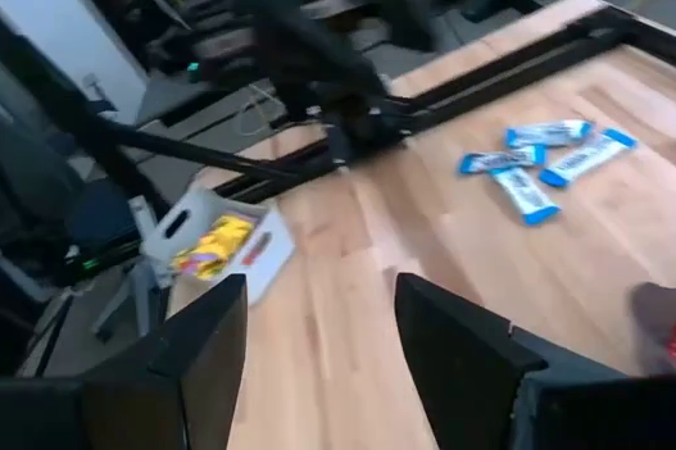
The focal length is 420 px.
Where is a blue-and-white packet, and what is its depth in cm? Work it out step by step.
Location: (611, 142)
Opposite edges: (544, 181), (625, 135)
Span in pixels = √((625 - 544)² + (181 - 135)²) = 93 px
Actual span ≈ 10.0 cm
Distance = focal length · actual span / span in pixels = 420 · 10.0 / 93 = 45.2 cm
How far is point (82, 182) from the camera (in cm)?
194.2
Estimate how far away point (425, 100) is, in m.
0.652
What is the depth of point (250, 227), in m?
0.595
